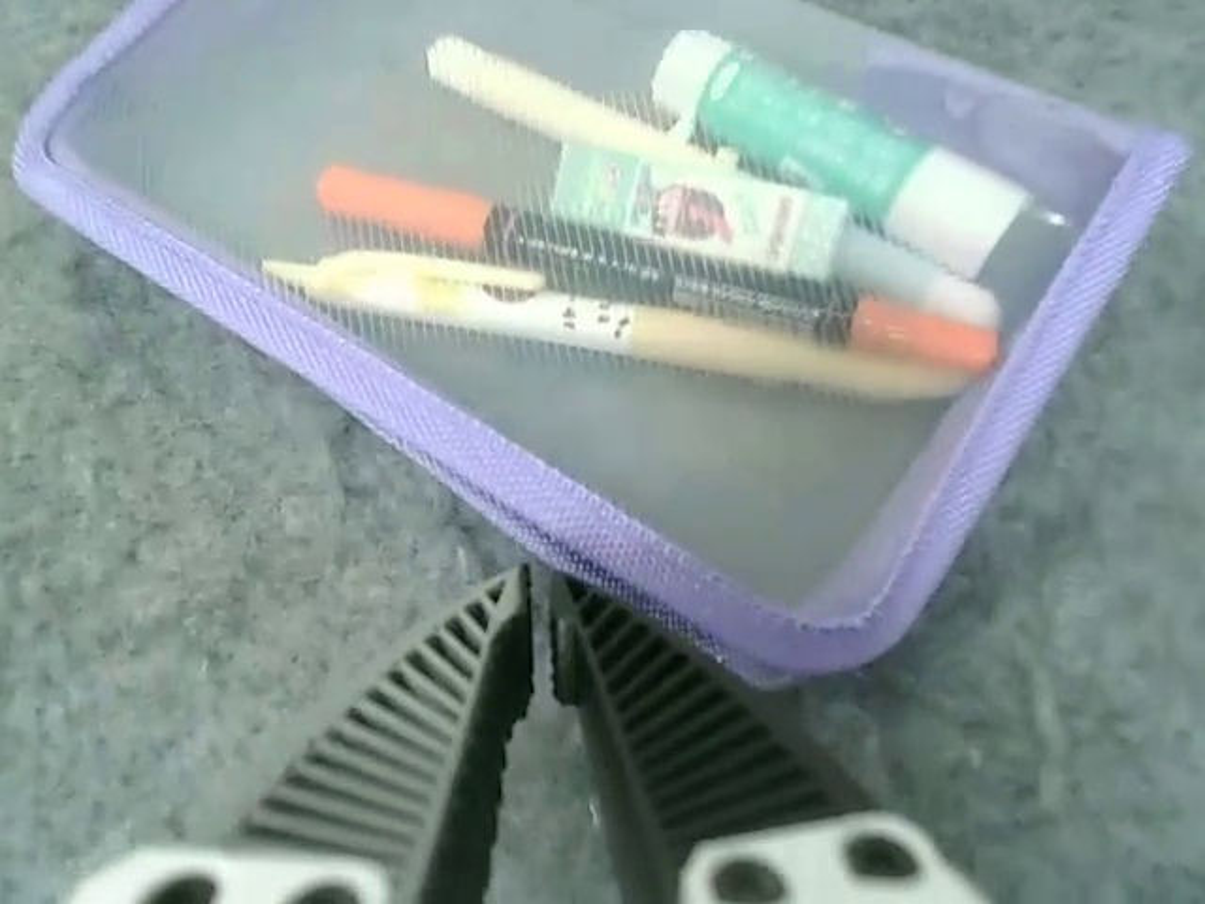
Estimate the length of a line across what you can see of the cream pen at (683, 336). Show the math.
Actual span ≈ 14.9 cm
Opposite edges: (267, 261), (963, 388)
Span in pixels = √((963 − 267)² + (388 − 261)²) = 707 px
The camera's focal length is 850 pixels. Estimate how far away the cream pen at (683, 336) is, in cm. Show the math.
Depth = focal length × actual span / span in pixels = 850 × 14.9 / 707 = 17.9 cm
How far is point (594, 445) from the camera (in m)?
0.172
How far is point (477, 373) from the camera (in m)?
0.180
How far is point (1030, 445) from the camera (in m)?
0.169
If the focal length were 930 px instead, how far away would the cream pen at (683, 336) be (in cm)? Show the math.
Depth = focal length × actual span / span in pixels = 930 × 14.9 / 707 = 19.6 cm
